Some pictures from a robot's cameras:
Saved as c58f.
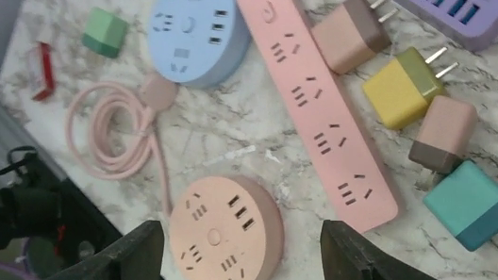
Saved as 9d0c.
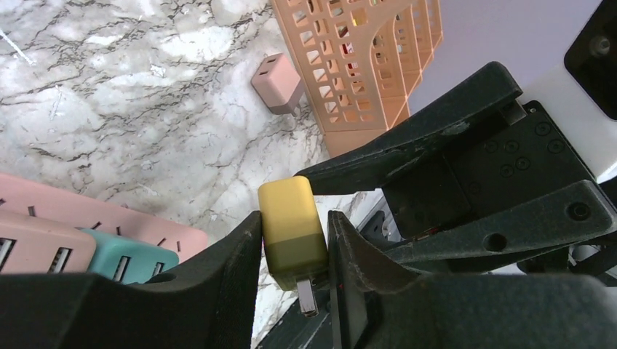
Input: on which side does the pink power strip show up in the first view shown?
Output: right
